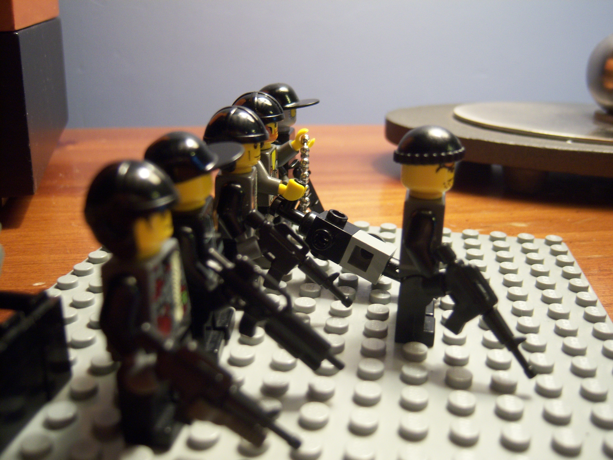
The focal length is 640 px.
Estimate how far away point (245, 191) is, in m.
0.132
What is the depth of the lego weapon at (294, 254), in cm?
13.5
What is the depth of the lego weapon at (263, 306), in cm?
11.2
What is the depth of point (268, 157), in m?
0.153
